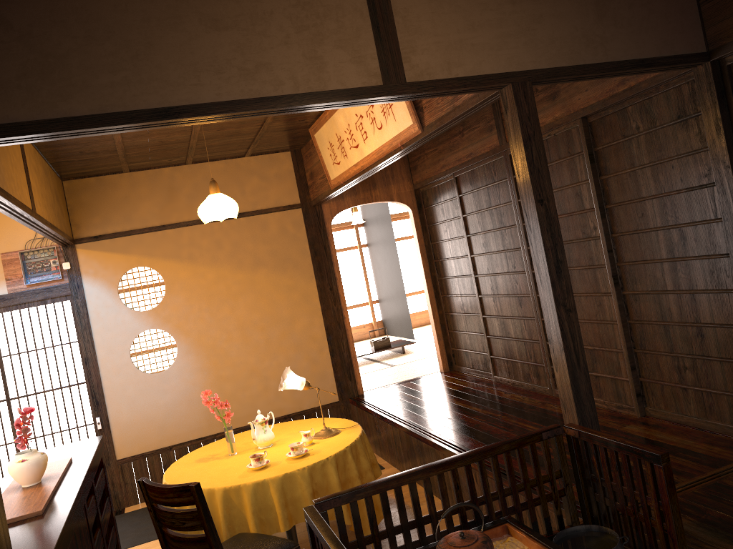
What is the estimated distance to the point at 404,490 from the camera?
4860mm

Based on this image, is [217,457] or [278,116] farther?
[278,116]

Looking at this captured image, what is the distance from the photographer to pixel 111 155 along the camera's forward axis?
17.2ft

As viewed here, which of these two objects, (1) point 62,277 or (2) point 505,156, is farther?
(1) point 62,277

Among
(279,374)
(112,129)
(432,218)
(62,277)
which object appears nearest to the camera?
(112,129)

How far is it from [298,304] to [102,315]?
1.82 m

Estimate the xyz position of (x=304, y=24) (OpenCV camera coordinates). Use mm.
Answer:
(-247, -926, 2534)

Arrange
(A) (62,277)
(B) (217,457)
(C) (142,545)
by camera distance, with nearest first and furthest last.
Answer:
(B) (217,457) → (C) (142,545) → (A) (62,277)

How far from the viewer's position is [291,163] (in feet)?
21.2

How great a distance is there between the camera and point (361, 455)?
3991mm

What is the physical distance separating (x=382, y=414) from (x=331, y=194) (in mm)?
2018

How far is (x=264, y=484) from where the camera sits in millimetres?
3561

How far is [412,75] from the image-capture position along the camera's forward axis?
2.67 meters

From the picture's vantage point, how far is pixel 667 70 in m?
3.19

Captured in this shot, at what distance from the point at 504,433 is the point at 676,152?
2.13 metres

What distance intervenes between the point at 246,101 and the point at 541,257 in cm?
143

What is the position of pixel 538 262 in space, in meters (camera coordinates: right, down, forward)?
(0.78, 0.03, 2.86)

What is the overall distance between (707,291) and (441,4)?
217 cm

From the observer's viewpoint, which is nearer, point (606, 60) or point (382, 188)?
point (606, 60)

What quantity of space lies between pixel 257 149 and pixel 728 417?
444cm

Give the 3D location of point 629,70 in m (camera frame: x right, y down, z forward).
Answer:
(1.25, -0.88, 3.02)

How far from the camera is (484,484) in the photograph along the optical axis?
2.60 meters

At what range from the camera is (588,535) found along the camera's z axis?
2409mm
